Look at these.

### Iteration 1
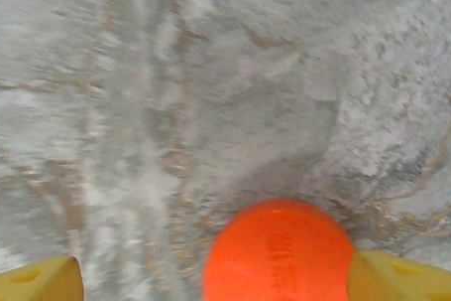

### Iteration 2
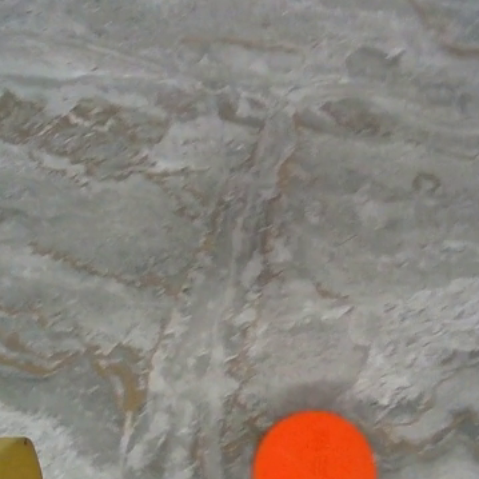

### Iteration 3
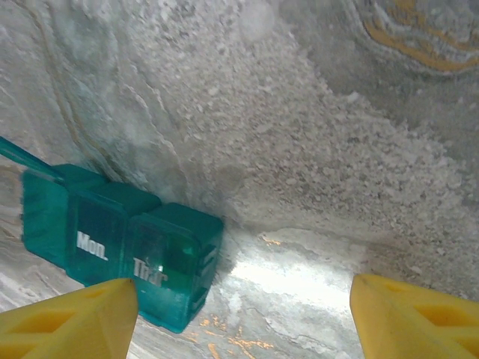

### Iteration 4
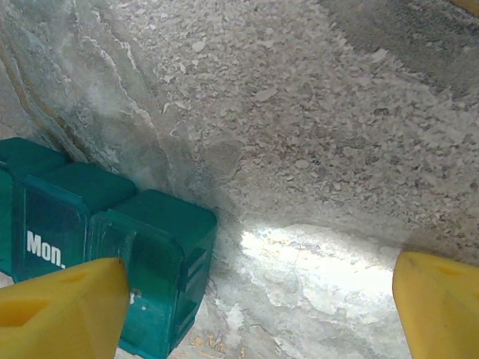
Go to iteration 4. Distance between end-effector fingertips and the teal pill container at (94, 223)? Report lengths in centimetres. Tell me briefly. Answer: I'd put it at 4.5 cm.
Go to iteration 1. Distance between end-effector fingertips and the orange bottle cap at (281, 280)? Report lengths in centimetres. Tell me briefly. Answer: About 3.5 cm.
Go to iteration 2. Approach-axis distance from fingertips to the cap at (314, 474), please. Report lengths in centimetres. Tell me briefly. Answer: About 8.5 cm, forward only.
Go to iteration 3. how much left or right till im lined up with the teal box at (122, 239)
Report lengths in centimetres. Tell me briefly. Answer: About 4.3 cm left.
